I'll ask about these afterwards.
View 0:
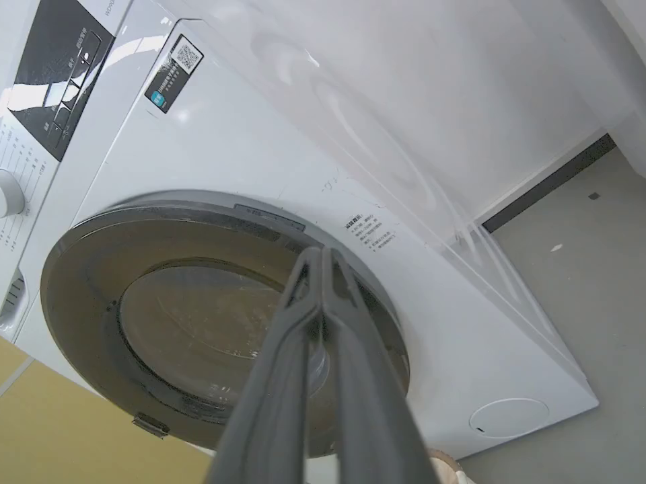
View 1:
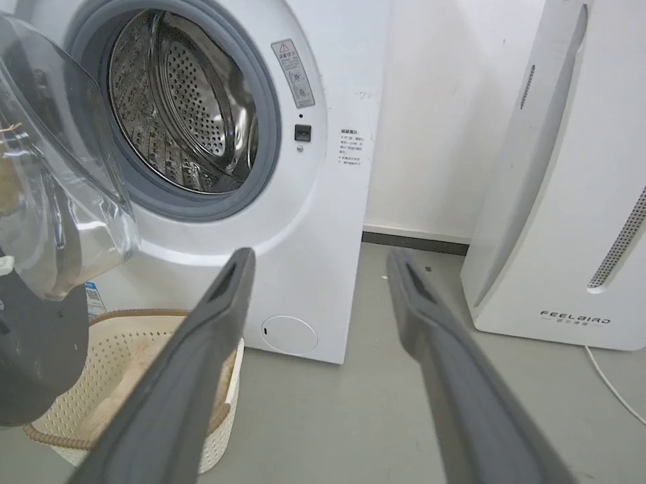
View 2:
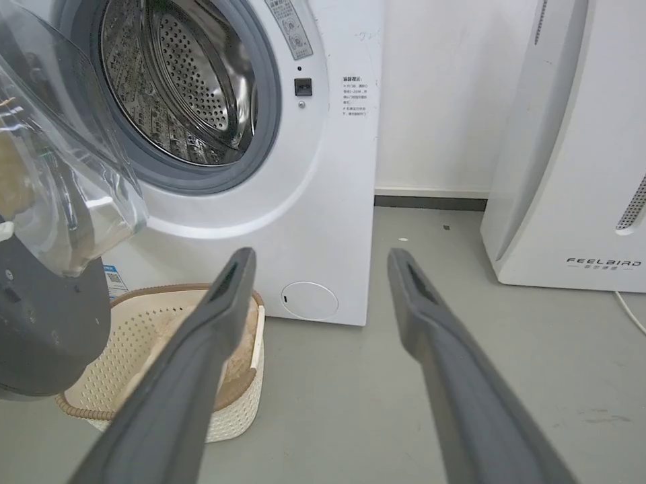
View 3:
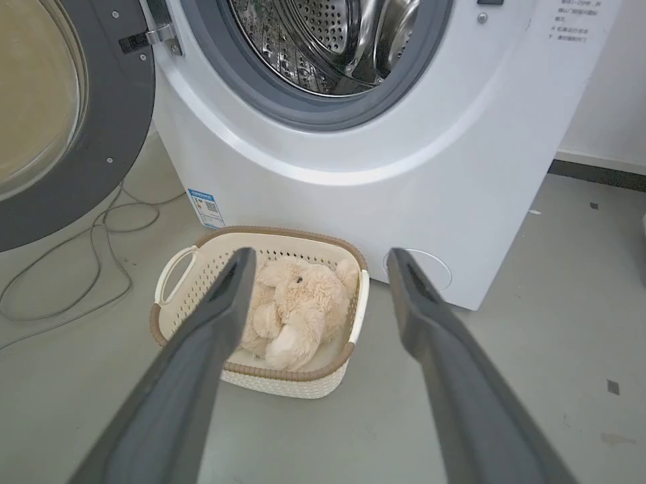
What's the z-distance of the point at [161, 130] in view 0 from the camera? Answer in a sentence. The estimated depth of the point at [161, 130] in view 0 from the camera is 12.2 inches.
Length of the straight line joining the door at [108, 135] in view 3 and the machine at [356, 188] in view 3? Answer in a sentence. The distance separating the door at [108, 135] in view 3 and the machine at [356, 188] in view 3 is roughly 14.1 inches.
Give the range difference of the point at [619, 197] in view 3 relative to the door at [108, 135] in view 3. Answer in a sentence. Relative to the door at [108, 135] in view 3, the point at [619, 197] in view 3 is further back by 13.0 inches.
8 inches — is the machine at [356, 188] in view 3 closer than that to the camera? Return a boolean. False
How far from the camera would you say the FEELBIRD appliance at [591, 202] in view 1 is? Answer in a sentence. Along the camera's viewing axis, the FEELBIRD appliance at [591, 202] in view 1 is 22.2 inches out.
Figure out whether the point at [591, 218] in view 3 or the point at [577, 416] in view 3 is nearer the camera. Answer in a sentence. Between the point at [577, 416] in view 3 and the point at [591, 218] in view 3, the one more in the foreground is the point at [577, 416] in view 3.
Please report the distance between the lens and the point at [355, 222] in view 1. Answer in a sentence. The z-distance from the camera to the point at [355, 222] in view 1 is 19.2 inches.
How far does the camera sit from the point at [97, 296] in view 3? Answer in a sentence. Relative to the camera, the point at [97, 296] in view 3 sits at a depth of 27.4 inches.
